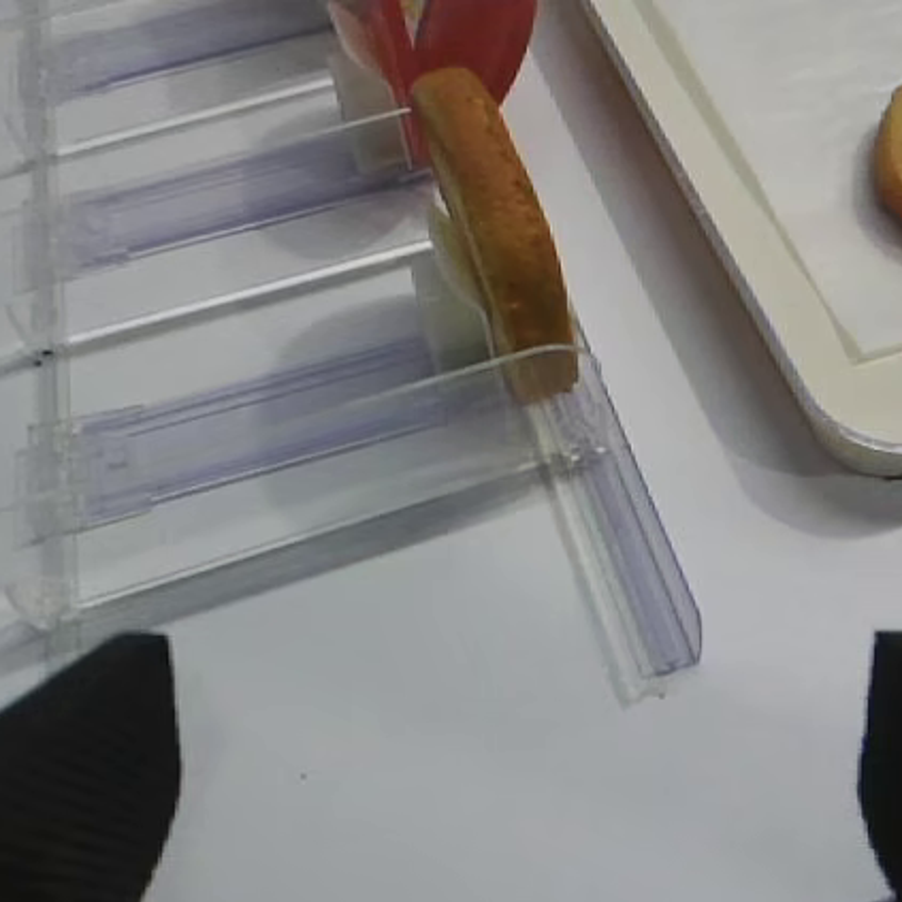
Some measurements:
gripper tip distance to the domed brown bun at pixel (x=500, y=214) (m)	0.172
